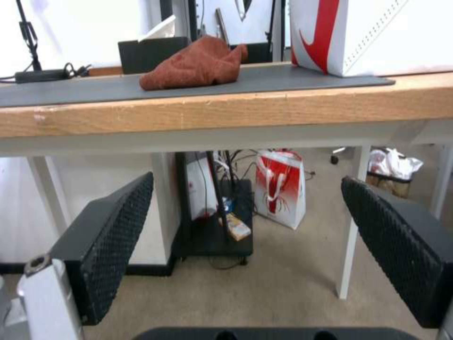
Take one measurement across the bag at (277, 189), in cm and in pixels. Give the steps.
Real span ~ 31.1 cm
Edges: (255, 189), (305, 190)
Span in pixels = sqrt((305 - 255)**2 + (190 - 189)**2) = 50 px
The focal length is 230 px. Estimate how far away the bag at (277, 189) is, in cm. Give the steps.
Depth = focal length * real span / span in pixels = 230 * 31.1 / 50 = 143.1 cm
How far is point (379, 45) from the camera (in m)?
0.273
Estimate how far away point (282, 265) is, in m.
1.182
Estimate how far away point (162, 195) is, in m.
1.097
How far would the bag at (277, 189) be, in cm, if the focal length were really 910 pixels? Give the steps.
Depth = focal length * real span / span in pixels = 910 * 31.1 / 50 = 566.0 cm
